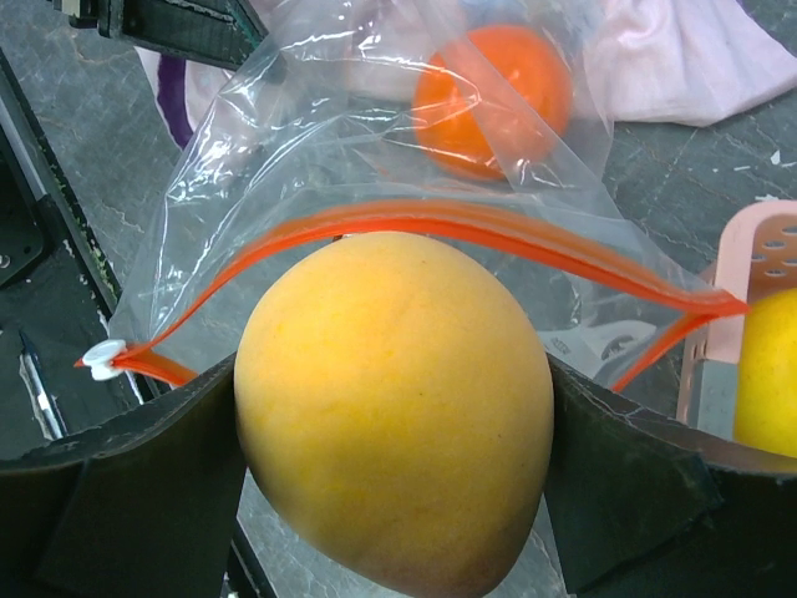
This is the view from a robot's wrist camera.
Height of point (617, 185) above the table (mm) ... 0
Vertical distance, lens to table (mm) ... 280
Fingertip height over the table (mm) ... 135
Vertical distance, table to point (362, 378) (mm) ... 188
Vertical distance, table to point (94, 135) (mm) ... 0
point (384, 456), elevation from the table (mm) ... 186
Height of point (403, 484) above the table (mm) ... 184
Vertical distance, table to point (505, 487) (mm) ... 176
